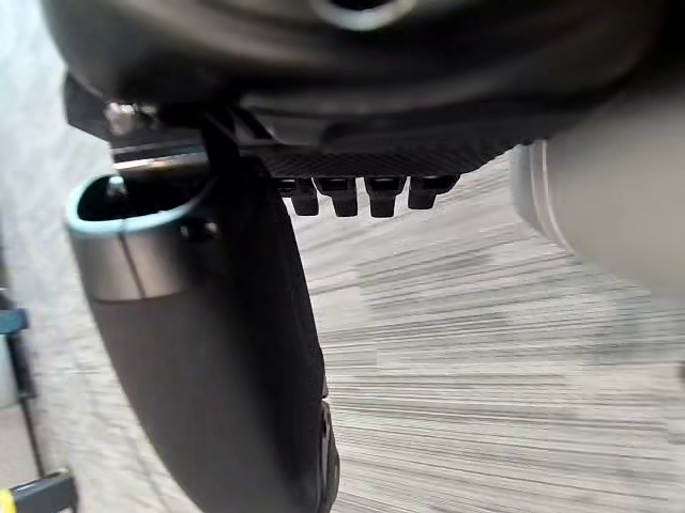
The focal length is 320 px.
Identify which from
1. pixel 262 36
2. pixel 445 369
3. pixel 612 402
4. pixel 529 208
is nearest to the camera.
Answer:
pixel 262 36

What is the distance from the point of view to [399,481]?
80.6 centimetres

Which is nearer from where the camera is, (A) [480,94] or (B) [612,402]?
(A) [480,94]

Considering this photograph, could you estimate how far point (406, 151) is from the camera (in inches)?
2.48

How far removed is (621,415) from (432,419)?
1.146ft

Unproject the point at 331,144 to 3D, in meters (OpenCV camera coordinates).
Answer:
(-0.004, -0.022, 0.060)

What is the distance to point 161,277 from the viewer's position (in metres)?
0.045

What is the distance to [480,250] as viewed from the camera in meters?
0.632

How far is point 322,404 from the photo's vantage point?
0.290ft

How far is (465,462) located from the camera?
69.7 centimetres

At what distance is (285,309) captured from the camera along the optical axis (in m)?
0.064

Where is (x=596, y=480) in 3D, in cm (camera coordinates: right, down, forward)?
(41.9, 37.4, 54.4)

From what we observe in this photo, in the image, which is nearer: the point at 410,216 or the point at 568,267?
the point at 568,267

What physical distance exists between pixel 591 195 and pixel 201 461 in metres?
0.134

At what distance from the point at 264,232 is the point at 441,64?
0.040 meters

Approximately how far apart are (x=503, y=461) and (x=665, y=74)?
761 millimetres

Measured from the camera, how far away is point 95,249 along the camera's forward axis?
0.144ft

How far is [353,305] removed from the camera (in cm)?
84.5

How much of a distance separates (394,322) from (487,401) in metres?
0.249

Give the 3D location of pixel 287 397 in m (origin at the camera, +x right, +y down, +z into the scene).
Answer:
(-0.012, 0.026, 0.063)

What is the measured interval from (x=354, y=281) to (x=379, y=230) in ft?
0.502

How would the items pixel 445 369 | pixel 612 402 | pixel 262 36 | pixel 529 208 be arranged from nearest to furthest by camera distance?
pixel 262 36, pixel 529 208, pixel 612 402, pixel 445 369
